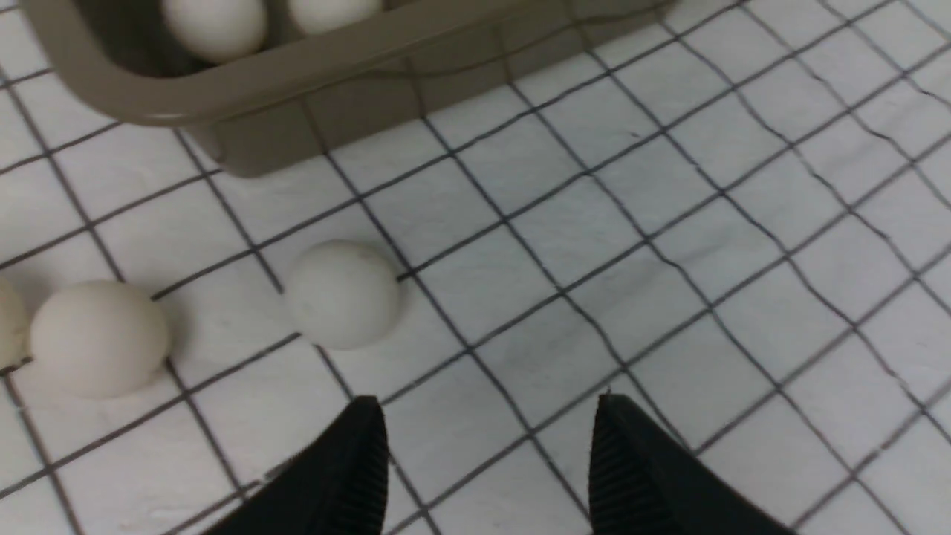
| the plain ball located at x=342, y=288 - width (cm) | 4.1 |
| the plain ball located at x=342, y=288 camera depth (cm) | 24.1 |
